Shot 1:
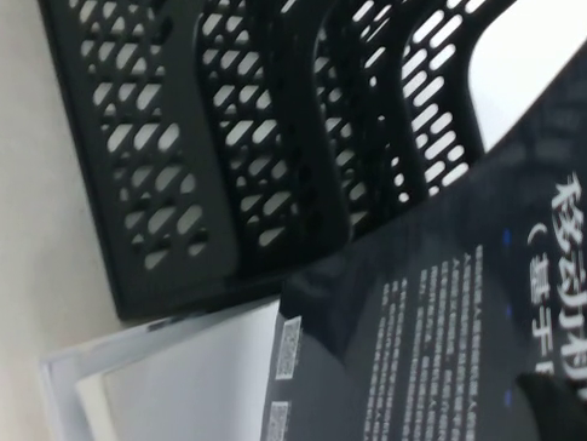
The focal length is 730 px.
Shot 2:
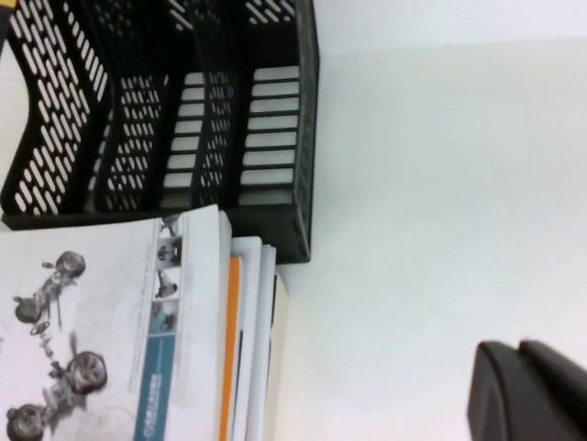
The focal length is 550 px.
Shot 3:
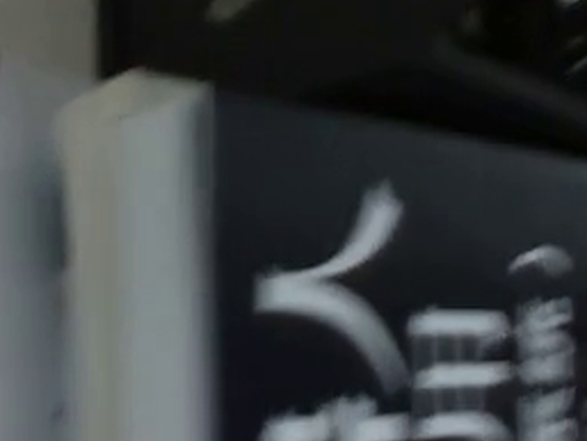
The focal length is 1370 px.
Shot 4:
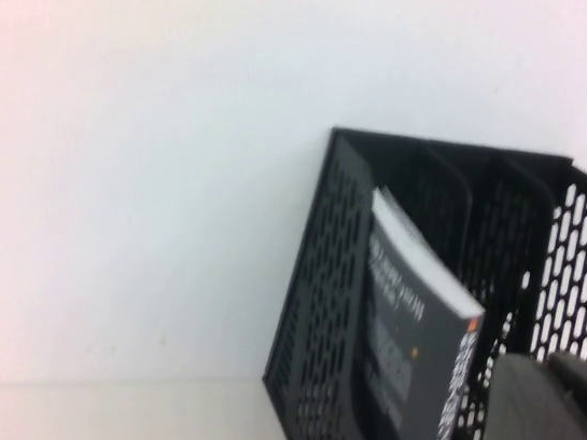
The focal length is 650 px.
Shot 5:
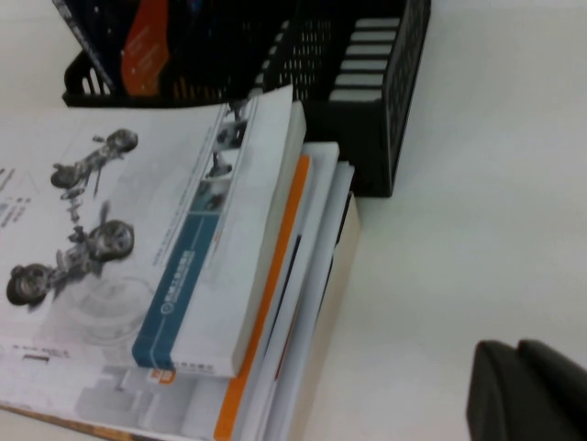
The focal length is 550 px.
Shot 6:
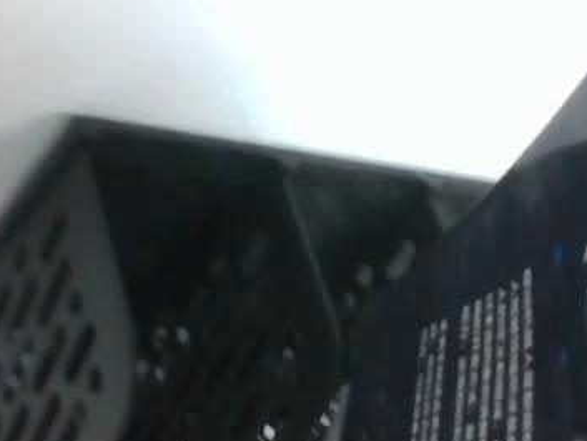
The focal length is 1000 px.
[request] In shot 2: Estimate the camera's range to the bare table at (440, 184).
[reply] 52.3 cm
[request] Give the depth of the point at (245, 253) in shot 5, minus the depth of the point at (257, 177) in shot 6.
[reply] -7.2 cm
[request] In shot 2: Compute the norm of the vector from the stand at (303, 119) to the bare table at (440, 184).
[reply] 15.0 cm
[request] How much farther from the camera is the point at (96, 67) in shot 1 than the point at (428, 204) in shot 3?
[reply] 14.6 cm
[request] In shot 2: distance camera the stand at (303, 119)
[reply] 46.7 cm
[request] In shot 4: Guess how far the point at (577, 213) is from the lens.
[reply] 63.4 cm
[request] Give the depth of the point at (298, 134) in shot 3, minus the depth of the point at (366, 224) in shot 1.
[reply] -26.9 cm
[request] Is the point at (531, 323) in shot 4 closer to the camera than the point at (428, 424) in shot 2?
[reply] no
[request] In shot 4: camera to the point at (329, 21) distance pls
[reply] 49.1 cm
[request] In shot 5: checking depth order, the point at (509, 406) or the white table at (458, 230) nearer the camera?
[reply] the point at (509, 406)
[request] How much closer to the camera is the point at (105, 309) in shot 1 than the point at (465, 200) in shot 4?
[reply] 8.5 cm
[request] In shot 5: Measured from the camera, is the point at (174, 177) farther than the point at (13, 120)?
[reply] no
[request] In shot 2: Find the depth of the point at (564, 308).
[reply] 44.7 cm
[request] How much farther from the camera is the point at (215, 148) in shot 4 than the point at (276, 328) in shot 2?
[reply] 7.5 cm
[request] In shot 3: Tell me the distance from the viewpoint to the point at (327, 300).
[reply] 22.4 cm
